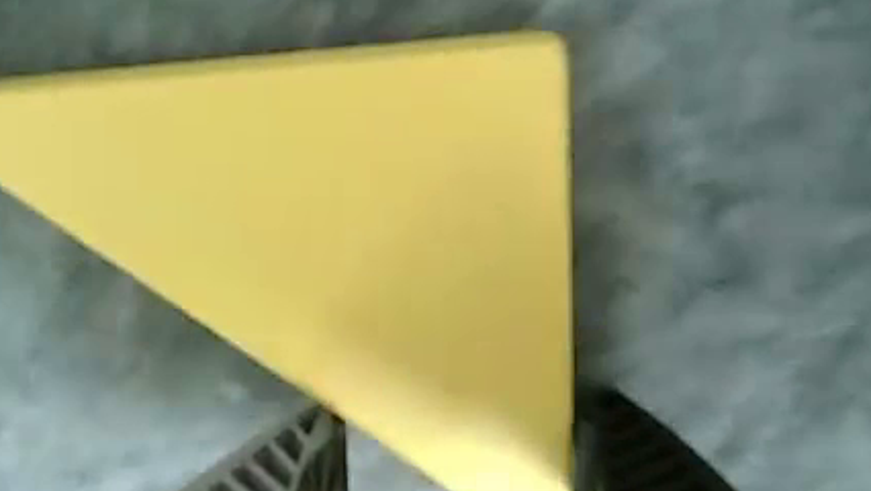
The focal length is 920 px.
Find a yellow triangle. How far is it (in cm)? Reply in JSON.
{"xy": [354, 211], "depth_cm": 10.0}
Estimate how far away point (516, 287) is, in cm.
10.4
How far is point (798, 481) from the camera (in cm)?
13.2
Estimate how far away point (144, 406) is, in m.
0.12
